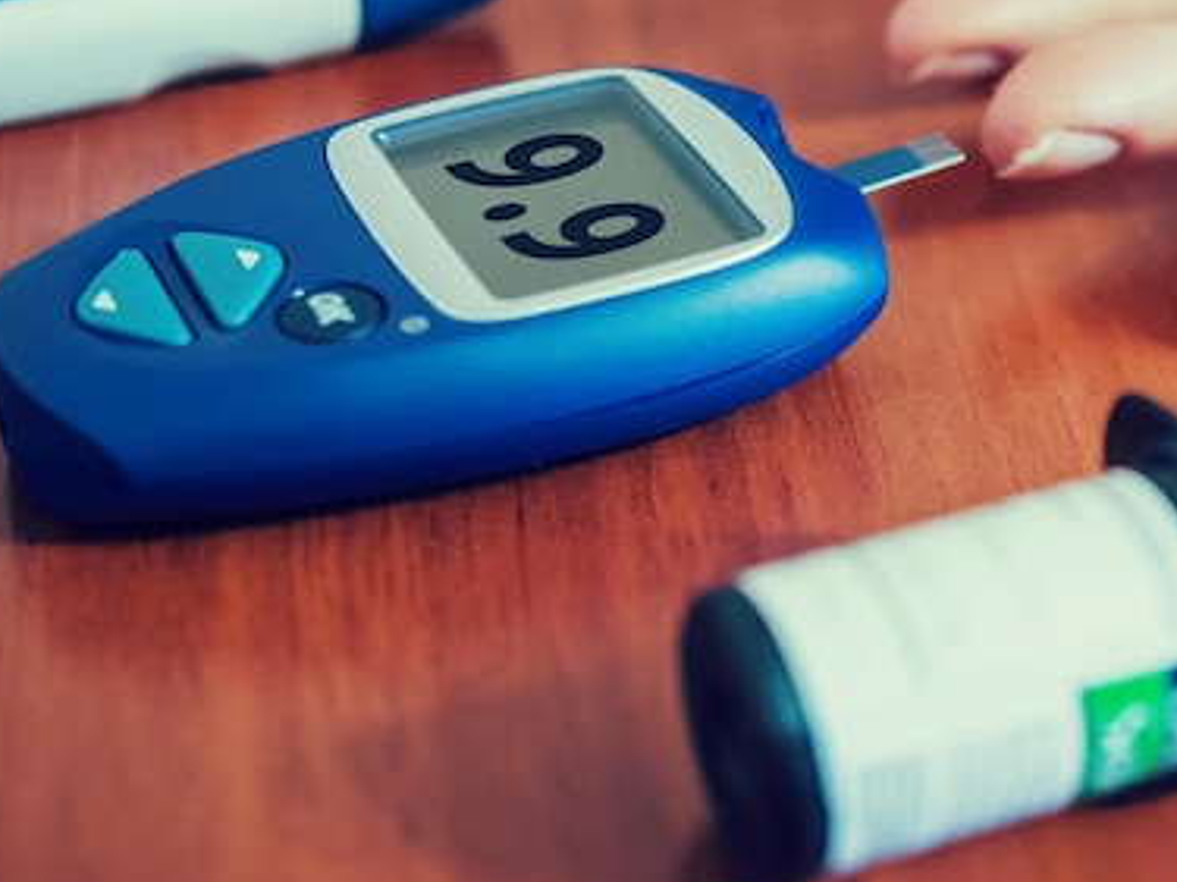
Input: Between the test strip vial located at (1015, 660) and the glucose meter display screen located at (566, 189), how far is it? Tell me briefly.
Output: ~0.085 m
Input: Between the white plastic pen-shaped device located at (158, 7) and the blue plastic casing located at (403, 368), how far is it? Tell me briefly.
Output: ~0.088 m
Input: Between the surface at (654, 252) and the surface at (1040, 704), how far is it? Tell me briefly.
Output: ~0.071 m
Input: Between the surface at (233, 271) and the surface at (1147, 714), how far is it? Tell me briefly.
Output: ~0.102 m
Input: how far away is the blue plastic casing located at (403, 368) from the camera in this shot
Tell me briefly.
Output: The camera is 0.316 m from the blue plastic casing located at (403, 368).
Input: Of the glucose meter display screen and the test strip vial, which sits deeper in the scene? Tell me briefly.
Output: My answer is the glucose meter display screen.
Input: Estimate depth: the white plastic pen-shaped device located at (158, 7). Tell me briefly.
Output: It's about 0.385 m away.
